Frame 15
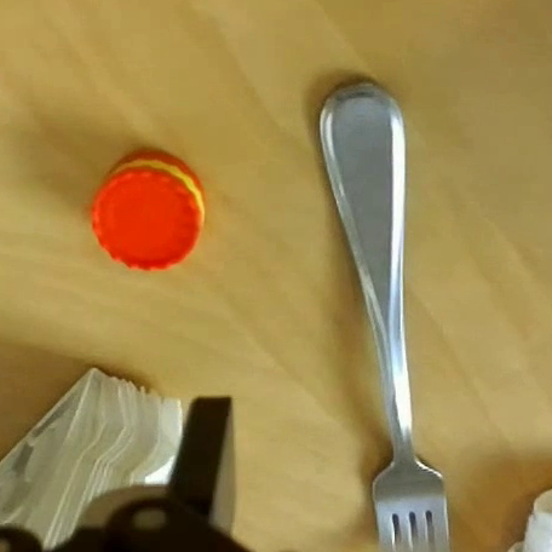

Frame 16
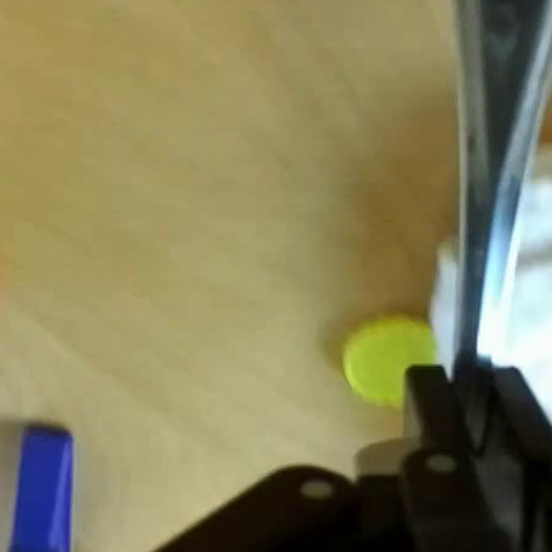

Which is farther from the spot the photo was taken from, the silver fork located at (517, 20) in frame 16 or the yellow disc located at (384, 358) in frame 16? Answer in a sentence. The more distant is the yellow disc.
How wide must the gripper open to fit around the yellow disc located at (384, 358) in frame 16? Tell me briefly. Somewhere near 2.7 cm.
